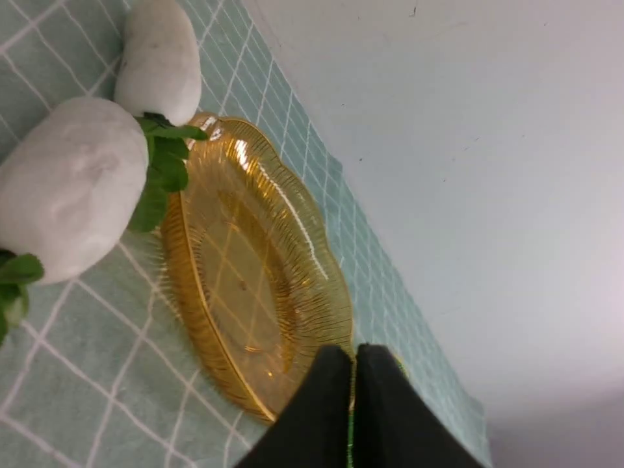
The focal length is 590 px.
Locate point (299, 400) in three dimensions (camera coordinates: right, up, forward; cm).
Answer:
(-0.2, -2.6, 9.1)

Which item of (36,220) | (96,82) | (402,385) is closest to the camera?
(402,385)

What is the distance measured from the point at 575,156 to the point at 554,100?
96mm

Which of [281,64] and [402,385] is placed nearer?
[402,385]

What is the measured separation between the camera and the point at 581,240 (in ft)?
2.956

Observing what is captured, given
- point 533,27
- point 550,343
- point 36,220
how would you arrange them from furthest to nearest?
point 550,343, point 533,27, point 36,220

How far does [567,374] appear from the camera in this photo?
1.095 metres

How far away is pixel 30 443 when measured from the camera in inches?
9.44

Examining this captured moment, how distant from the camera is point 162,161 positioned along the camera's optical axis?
332 mm

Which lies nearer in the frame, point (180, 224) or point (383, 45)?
point (180, 224)

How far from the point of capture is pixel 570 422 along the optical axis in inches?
45.91

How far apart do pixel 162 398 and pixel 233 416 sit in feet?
0.222

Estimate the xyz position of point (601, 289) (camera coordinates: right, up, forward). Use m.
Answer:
(0.484, -0.093, 0.959)

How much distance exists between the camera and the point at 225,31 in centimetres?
60.9

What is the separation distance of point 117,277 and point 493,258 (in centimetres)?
73.6

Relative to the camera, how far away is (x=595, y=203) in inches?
33.74

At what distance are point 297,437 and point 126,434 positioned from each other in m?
0.236

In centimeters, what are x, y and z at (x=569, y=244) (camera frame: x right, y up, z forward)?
(40.6, -1.6, 90.7)

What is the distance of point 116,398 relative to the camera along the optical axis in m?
0.291

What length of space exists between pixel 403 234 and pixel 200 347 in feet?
2.043

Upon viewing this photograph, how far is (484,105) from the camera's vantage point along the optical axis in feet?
2.559

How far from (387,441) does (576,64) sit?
0.771 m

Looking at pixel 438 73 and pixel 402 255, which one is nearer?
pixel 438 73
